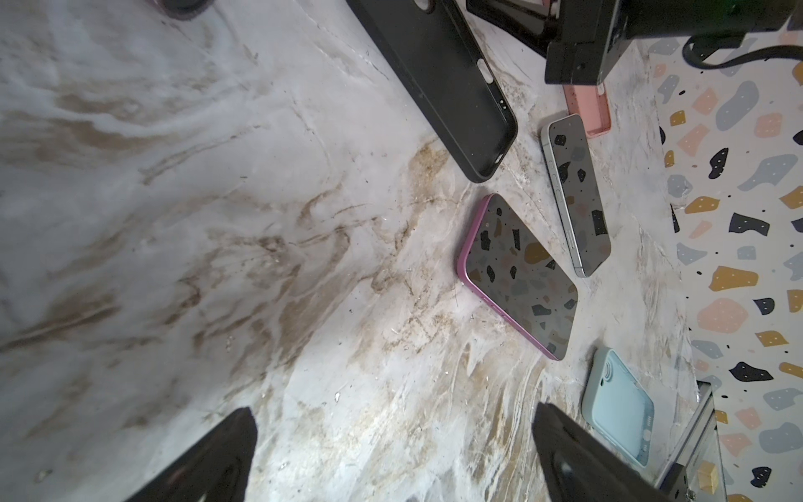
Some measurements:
[request] Would pulling the silver phone located at <564, 143> to the left bring it closer to the centre of the photo? Answer in JSON.
[reply] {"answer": "yes"}
[request] With scissors working up from the picture's bottom, which of the silver phone located at <564, 143> or the purple-rimmed phone located at <508, 269> do they reach first? Answer in JSON.
[reply] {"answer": "the purple-rimmed phone"}
[request] As seen from the camera, a string stretched from the gripper to the silver phone located at <564, 143> would run in which direction, left or right? Answer in JSON.
[reply] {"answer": "right"}
[request] With respect to the purple-rimmed phone located at <508, 269>, does a rightward slide of the gripper in the camera image move it toward it or away from it? Answer in JSON.
[reply] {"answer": "toward it"}
